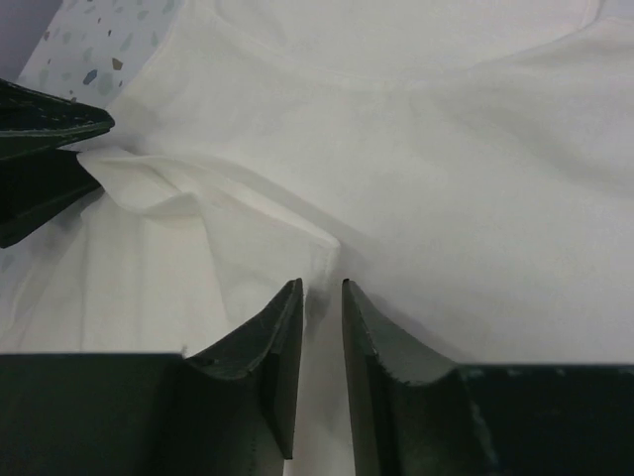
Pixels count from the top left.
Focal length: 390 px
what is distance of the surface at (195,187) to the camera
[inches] 8.5
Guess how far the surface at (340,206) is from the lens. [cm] 18.5
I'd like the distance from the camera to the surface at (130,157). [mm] 237
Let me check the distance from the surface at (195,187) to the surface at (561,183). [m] 0.177
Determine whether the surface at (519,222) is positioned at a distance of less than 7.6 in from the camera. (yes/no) Yes.
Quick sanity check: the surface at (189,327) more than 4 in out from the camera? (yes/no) Yes.
